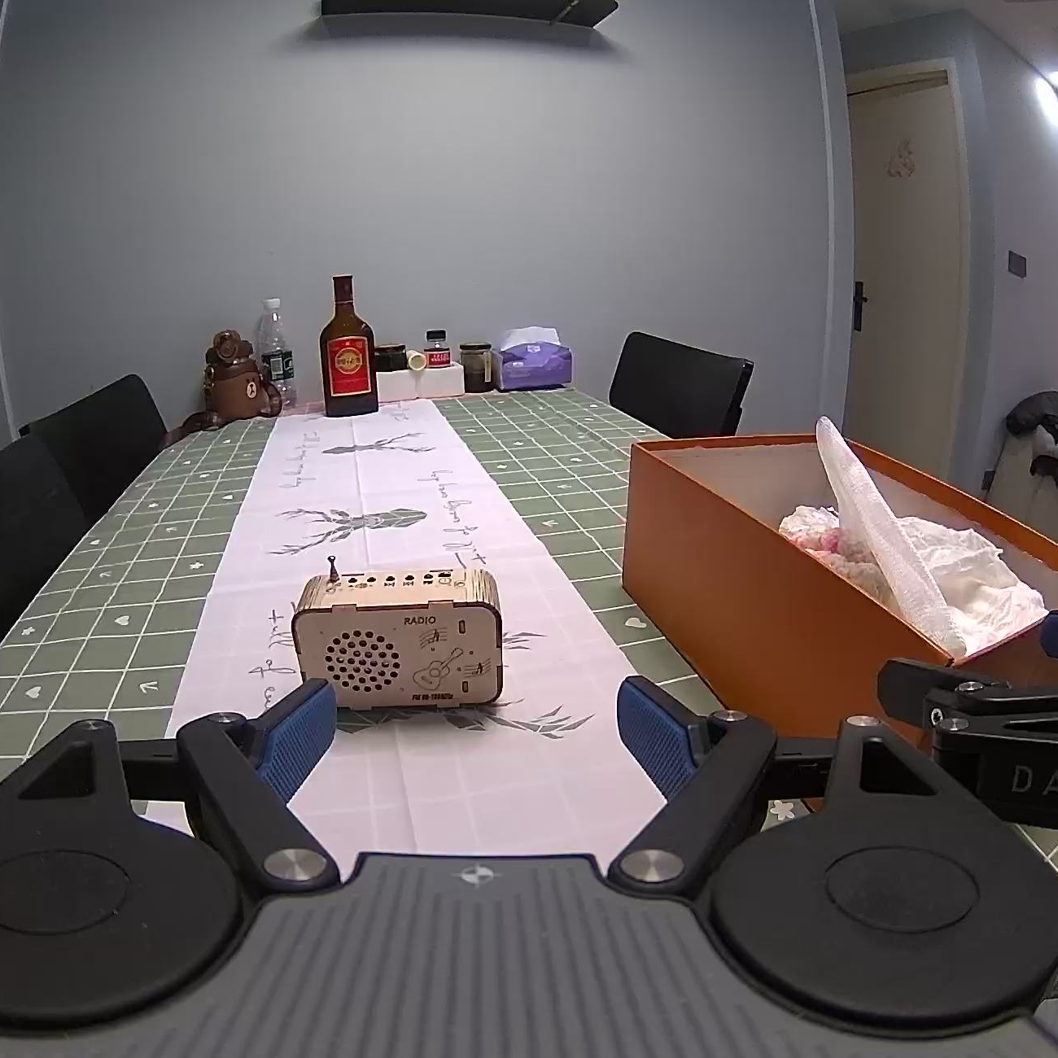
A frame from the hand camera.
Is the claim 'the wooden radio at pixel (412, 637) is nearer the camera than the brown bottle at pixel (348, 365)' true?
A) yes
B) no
A
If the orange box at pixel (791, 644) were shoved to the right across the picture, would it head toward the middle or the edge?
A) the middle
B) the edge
B
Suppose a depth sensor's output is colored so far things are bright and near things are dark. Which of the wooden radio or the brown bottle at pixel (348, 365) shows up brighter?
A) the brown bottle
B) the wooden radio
A
